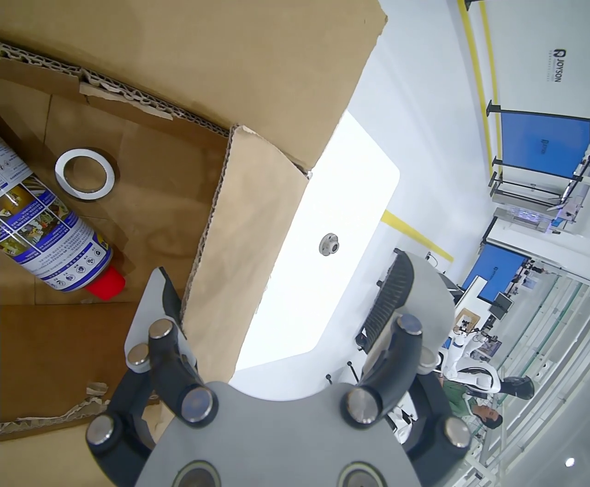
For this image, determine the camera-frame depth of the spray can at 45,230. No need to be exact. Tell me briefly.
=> About 18 cm from the camera.
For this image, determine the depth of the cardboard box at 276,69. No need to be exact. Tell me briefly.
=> About 13 cm from the camera.
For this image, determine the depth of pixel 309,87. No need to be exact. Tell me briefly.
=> About 15 cm from the camera.
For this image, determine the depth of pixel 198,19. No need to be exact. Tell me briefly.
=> About 10 cm from the camera.
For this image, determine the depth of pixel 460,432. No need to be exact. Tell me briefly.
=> About 6 cm from the camera.
